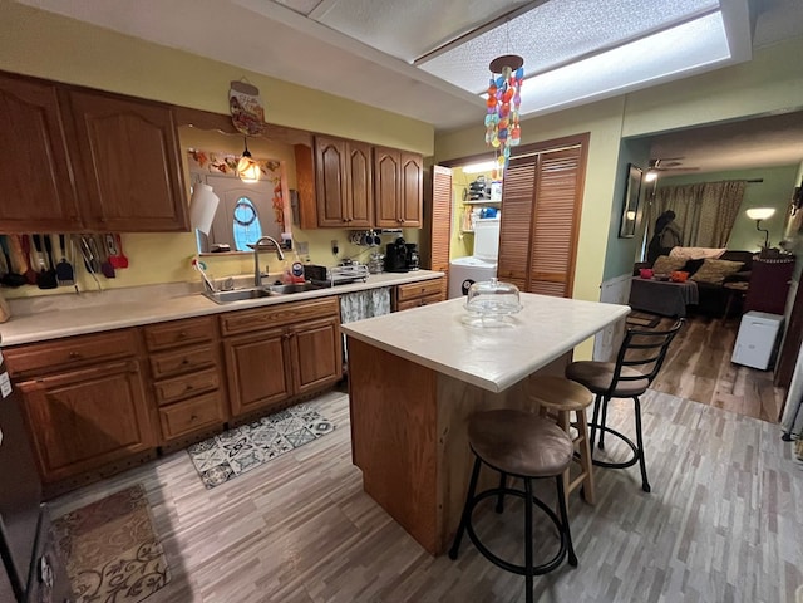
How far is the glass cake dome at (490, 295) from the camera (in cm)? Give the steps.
Opposite edges: (465, 307), (522, 306)
True size ~ 32.8 cm
Size in pixels = sqrt((522 - 465)**2 + (307 - 306)**2) = 57 px
Focal length ~ 330 px
Distance = focal length * true size / size in pixels = 330 * 32.8 / 57 = 189.9 cm
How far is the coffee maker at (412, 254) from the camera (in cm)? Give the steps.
Opposite edges: (411, 242), (412, 270)
True size ~ 31.2 cm
Size in pixels = sqrt((412 - 411)**2 + (270 - 242)**2) = 28 px
Distance = focal length * true size / size in pixels = 330 * 31.2 / 28 = 367.7 cm
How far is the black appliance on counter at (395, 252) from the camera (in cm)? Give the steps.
Opposite edges: (397, 237), (396, 272)
True size ~ 38.1 cm
Size in pixels = sqrt((397 - 396)**2 + (272 - 237)**2) = 35 px
Distance = focal length * true size / size in pixels = 330 * 38.1 / 35 = 359.2 cm
